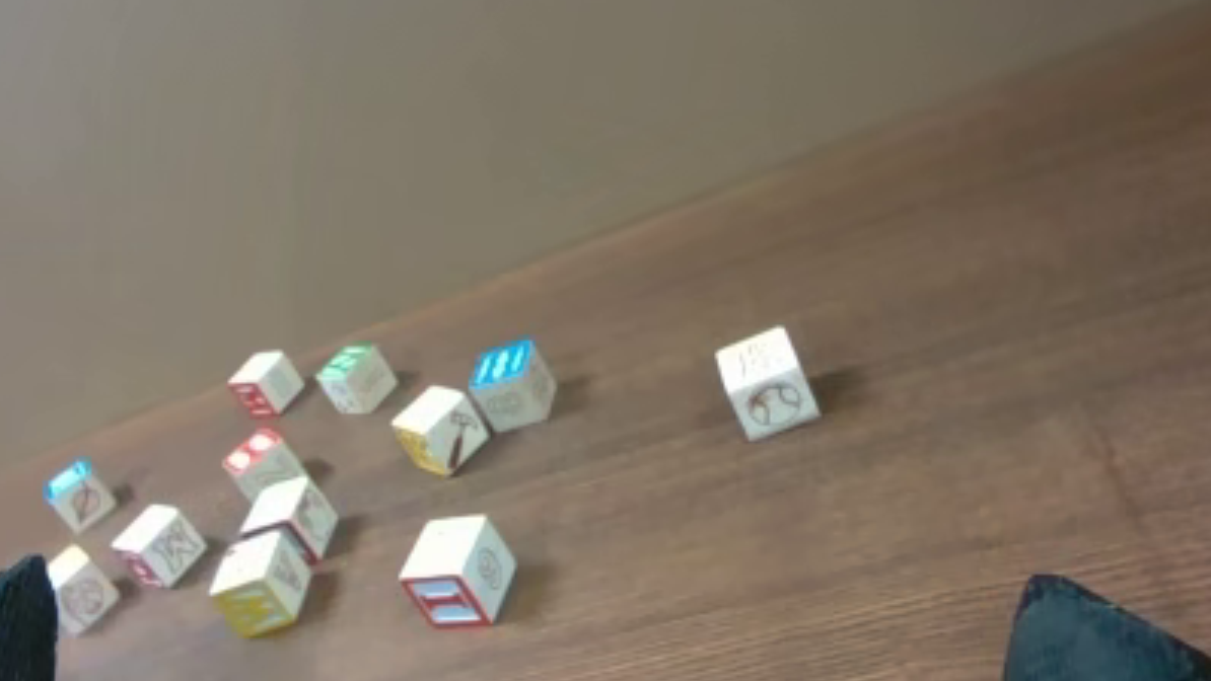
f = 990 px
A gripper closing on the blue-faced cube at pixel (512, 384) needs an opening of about 3.5 centimeters.
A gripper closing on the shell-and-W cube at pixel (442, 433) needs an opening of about 3.8 centimeters.
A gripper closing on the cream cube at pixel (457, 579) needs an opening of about 3.8 centimeters.
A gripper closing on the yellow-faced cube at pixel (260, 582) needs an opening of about 4.1 centimeters.
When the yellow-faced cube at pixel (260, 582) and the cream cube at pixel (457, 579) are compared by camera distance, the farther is the yellow-faced cube.
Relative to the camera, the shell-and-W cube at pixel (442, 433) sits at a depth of 47.4 centimeters.
